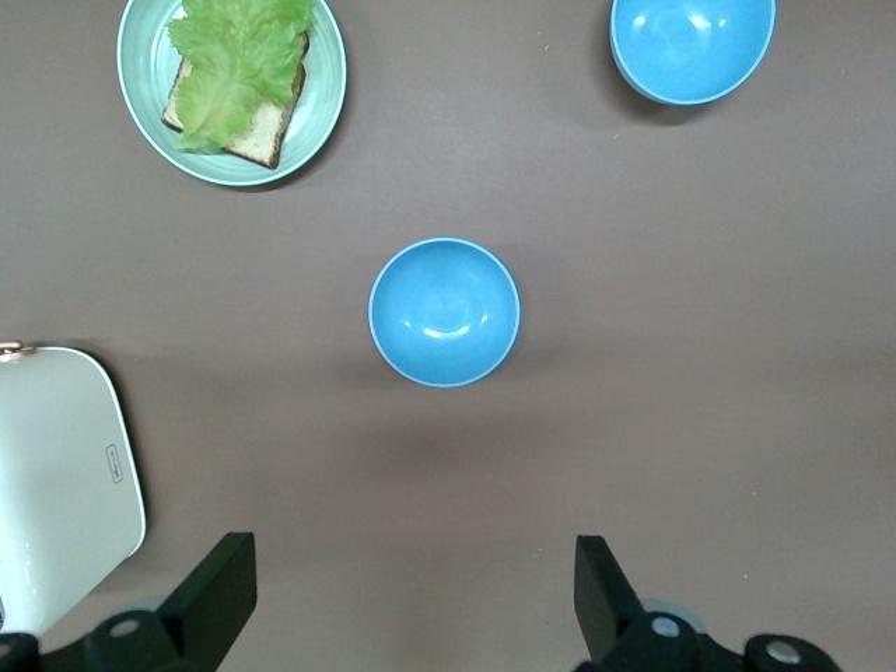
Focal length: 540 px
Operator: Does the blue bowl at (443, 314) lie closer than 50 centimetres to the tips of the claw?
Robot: Yes.
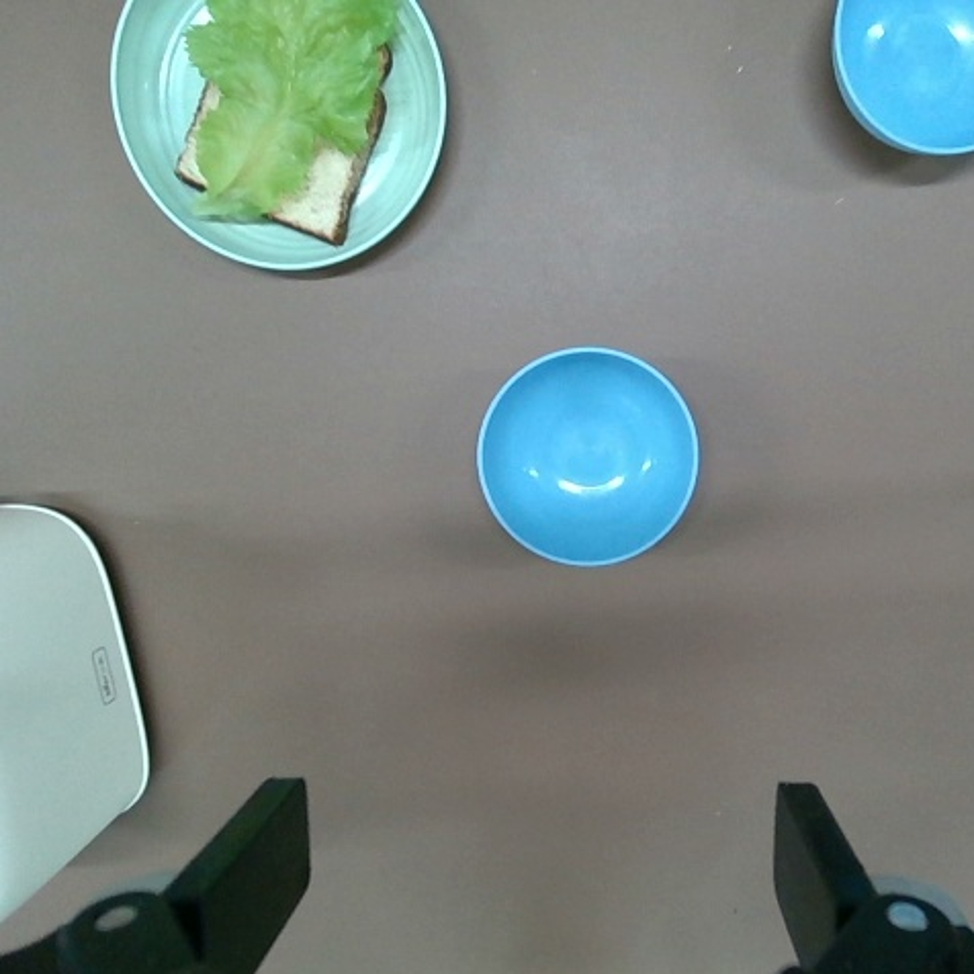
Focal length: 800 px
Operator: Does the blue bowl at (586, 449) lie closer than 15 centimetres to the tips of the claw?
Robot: No.
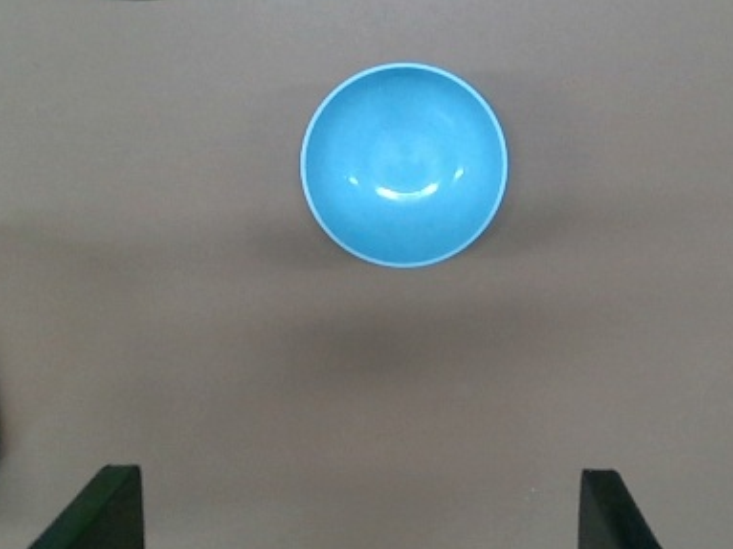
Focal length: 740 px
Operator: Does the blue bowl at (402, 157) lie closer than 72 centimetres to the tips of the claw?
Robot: Yes.
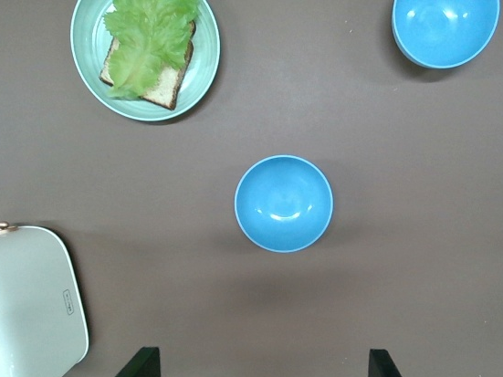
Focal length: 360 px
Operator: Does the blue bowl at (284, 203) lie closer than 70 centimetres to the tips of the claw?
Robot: Yes.
